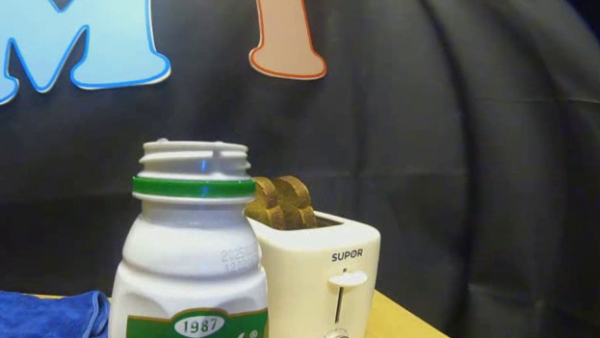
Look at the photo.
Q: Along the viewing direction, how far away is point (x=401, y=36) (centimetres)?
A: Point (x=401, y=36) sits about 58.1 cm away.
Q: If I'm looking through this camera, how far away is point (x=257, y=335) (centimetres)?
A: Approximately 8.1 cm.
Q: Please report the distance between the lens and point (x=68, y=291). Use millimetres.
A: Somewhere near 335 mm.
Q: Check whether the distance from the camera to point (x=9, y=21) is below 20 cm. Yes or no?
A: no
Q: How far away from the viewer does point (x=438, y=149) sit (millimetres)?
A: 581 mm or so.
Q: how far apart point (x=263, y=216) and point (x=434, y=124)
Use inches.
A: Best guess: 17.6 in.
